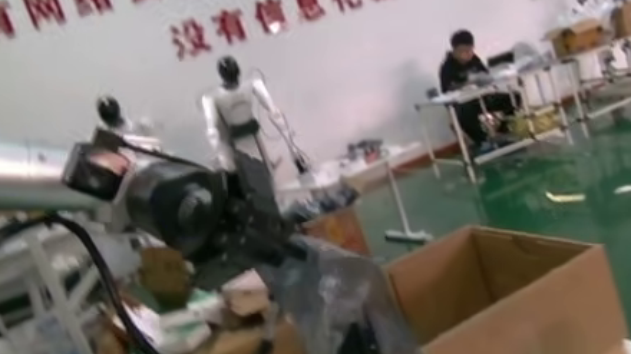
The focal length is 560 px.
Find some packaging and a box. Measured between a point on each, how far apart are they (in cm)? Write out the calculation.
Packaging: pixel (582, 35), depth ≈ 442.0 cm
Box: pixel (512, 314), depth ≈ 57.1 cm
Offset across the image ≈ 223.1 cm
Depth offset = 442.0 - 57.1 = 384.9 cm
Straight-line distance = √(offset across the image² + depth offset²) = √(223.1² + 384.9²) = 444.9 cm
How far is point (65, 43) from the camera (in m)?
4.360
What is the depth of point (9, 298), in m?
3.457
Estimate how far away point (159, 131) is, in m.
4.635
